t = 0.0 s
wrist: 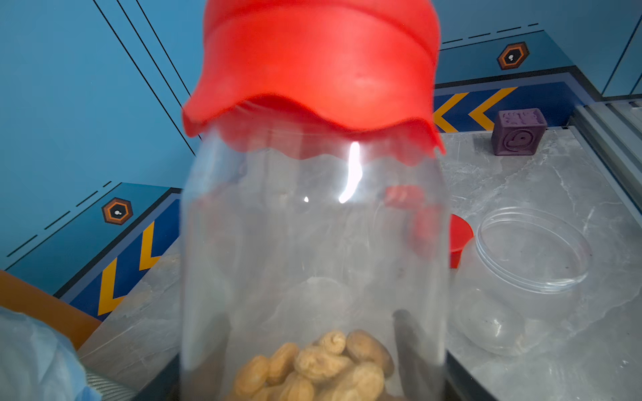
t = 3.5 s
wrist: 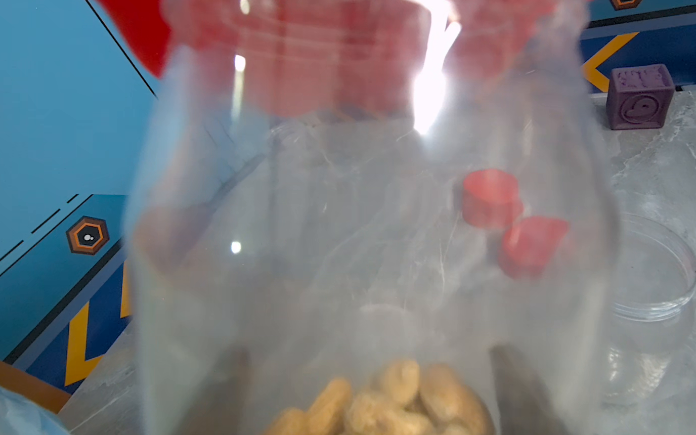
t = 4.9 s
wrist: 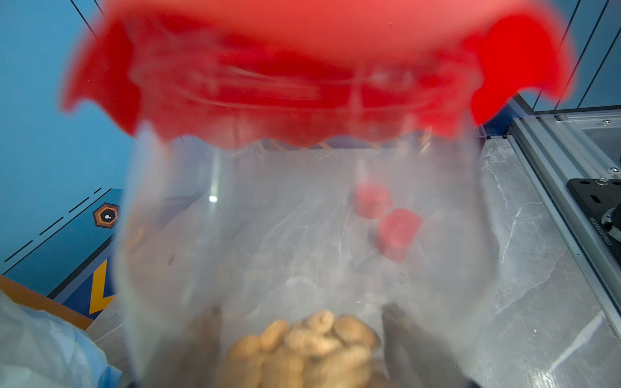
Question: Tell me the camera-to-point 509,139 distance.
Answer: ~48.4 centimeters

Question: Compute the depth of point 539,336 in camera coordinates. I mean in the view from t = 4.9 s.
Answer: ~23.8 centimeters

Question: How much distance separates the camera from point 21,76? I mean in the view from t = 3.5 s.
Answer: ~39.1 centimeters

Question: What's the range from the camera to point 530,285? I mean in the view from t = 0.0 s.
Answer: ~15.0 centimeters

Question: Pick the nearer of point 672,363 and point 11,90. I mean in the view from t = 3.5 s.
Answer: Point 672,363

